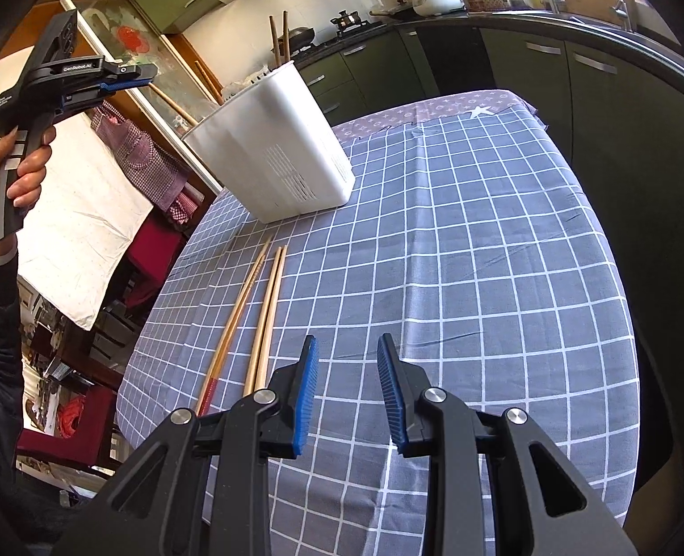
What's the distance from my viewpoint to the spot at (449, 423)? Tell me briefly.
Somewhere near 63mm.
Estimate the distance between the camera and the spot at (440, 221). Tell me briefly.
Depth: 217mm.
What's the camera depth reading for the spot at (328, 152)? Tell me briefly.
249mm or so.
